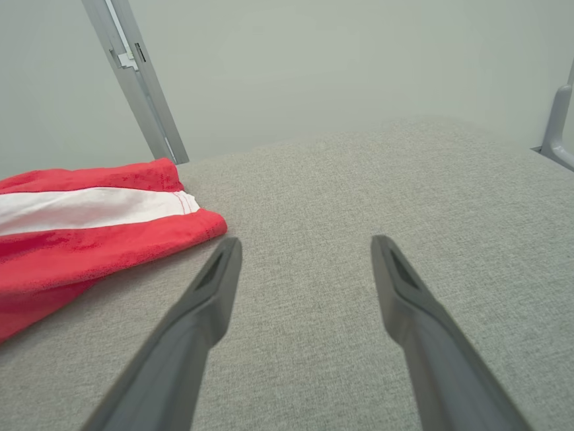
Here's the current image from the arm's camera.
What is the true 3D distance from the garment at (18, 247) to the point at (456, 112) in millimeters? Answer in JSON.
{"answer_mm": 856}

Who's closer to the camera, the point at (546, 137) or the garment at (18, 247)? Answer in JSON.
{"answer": "garment at (18, 247)"}

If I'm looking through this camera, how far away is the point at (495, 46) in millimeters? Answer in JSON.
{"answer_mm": 705}

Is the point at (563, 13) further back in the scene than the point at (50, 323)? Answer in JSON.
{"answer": true}

